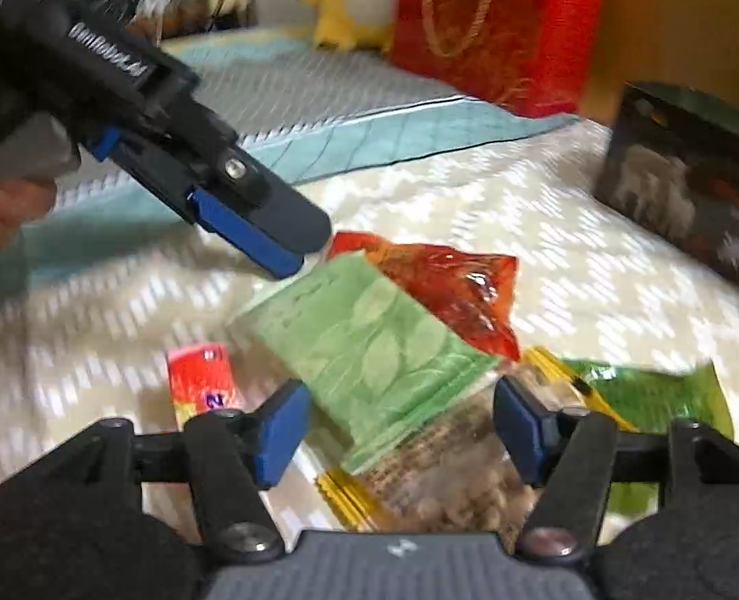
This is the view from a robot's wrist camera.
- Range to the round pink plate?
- no round pink plate visible
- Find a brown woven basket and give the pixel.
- can't see any brown woven basket
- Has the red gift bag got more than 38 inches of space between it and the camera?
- no
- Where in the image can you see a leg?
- not in frame
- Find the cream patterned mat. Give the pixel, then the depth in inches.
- (583, 268), 10.0 inches
